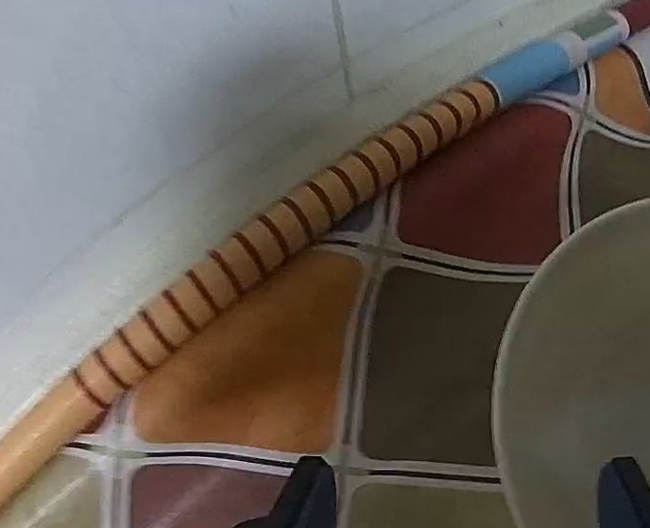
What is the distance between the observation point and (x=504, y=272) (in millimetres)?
189

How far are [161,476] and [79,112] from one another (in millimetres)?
105

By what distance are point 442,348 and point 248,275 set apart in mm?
65

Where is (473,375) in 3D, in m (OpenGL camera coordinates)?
(0.045, -0.034, -0.173)

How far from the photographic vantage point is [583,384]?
14.2 centimetres

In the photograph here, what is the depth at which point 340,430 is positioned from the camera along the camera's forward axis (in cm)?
17.2

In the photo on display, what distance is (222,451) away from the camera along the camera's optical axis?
171 millimetres

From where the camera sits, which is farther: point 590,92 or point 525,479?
point 590,92

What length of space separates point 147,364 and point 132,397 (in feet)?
0.040

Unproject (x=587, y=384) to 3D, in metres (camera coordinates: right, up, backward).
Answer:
(0.070, -0.032, -0.142)

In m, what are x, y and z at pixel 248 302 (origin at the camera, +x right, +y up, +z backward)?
(-0.023, -0.011, -0.172)

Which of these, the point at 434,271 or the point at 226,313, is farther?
the point at 434,271

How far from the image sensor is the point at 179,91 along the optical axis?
0.481 feet

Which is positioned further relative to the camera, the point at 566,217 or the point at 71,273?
the point at 566,217

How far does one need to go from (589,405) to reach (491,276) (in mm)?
60

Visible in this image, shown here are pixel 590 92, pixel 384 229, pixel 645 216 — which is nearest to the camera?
pixel 645 216

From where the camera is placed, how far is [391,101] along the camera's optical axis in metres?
0.185

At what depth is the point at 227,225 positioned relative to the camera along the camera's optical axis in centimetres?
16.9

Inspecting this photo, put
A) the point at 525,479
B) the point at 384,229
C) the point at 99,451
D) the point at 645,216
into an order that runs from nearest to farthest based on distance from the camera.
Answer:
the point at 525,479 → the point at 645,216 → the point at 99,451 → the point at 384,229

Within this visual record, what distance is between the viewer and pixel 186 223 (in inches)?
6.59

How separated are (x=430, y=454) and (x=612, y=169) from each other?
0.131 m

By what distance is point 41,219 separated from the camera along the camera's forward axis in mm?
142
